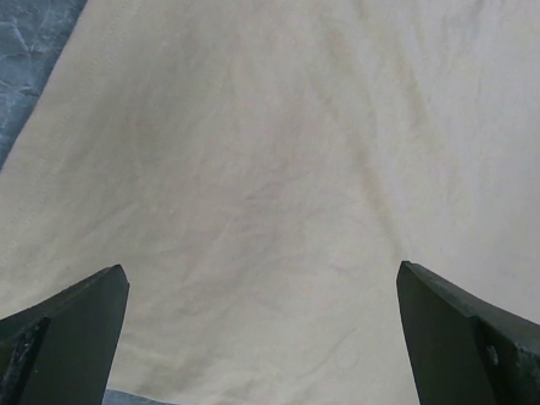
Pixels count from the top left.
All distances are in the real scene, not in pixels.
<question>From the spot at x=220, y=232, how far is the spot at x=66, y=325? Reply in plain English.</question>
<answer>The actual distance between the spot at x=220, y=232 and the spot at x=66, y=325 is close to 0.174 meters.</answer>
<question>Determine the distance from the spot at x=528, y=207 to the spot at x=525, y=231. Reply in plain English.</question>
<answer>The spot at x=528, y=207 and the spot at x=525, y=231 sit about 0.020 meters from each other.</answer>
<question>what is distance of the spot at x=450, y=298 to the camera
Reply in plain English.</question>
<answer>The spot at x=450, y=298 has a depth from the camera of 0.112 meters.</answer>
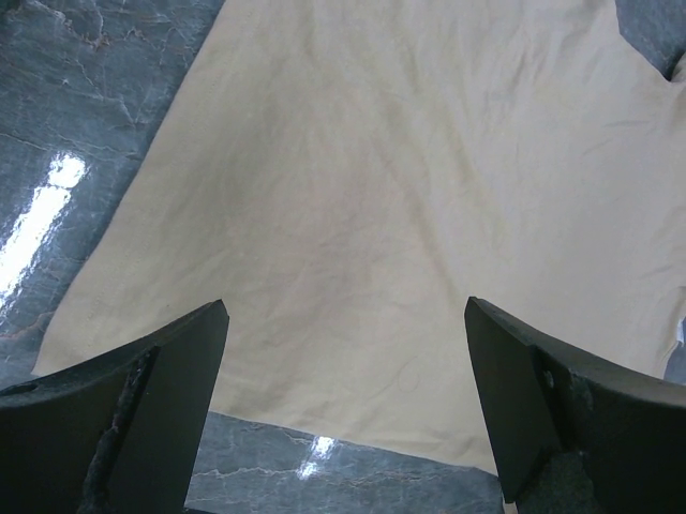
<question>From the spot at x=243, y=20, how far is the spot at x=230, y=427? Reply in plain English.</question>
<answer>The actual distance between the spot at x=243, y=20 and the spot at x=230, y=427 is close to 0.259 meters.</answer>
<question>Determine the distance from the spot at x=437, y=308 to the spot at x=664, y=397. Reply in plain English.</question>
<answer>The spot at x=437, y=308 and the spot at x=664, y=397 sit about 0.285 meters from each other.</answer>
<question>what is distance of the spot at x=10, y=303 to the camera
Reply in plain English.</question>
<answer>The spot at x=10, y=303 has a depth from the camera of 0.216 meters.</answer>
